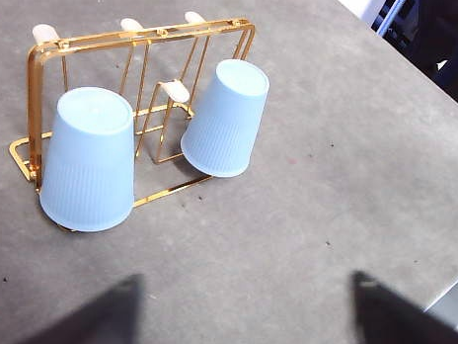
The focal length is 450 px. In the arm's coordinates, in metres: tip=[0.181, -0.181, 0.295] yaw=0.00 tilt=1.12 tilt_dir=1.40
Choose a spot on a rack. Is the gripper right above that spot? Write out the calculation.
Rack: at (135, 40)
Where the gripper would land: below the picture
Gap right in the picture ≈ -0.063 m
Gap up in the picture ≈ 0.289 m
Picture right, in the arm's axes = (cos(yaw), sin(yaw)) = (cos(0.00), sin(0.00)) = (1.000, 0.000)
Picture up, in the arm's axes = (-sin(yaw), cos(yaw)) = (0.000, 1.000)
Move = gap right × picture right + gap up × picture up = -0.063 × (1.000, 0.000) + 0.289 × (0.000, 1.000) = (-0.063, 0.289) m
Goal = tip + move = (0.181, -0.181) + (-0.063, 0.289) = (0.118, 0.108) m
Length of the move = √((-0.063)² + 0.289²) = 0.296 m
Lined up (within 0.02 m)? 0.296 ≥ 0.02, so no
